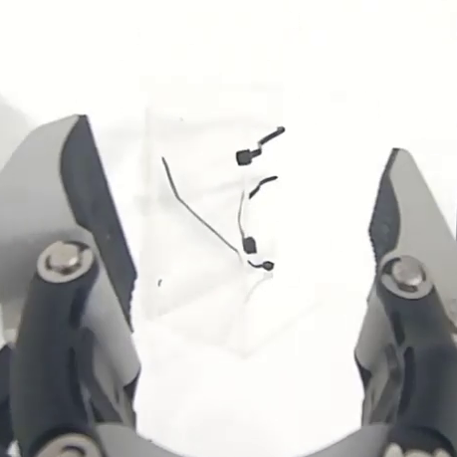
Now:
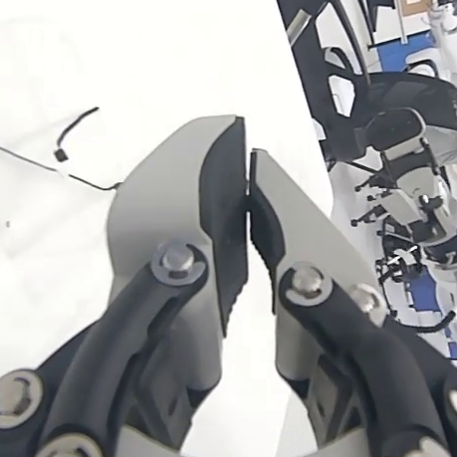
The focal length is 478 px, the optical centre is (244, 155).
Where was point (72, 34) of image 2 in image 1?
[275, 93]
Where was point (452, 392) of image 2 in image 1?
on the gripper
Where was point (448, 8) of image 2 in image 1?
out of view
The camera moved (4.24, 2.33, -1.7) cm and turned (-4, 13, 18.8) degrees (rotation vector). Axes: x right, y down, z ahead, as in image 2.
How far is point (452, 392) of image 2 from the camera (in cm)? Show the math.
Same point in image 1: it moves with the camera, so can't triangulate
Estimated depth: about 6.9 cm
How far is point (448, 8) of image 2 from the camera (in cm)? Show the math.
Same point in image 1: out of view, so can't triangulate
Estimated depth: about 226.0 cm
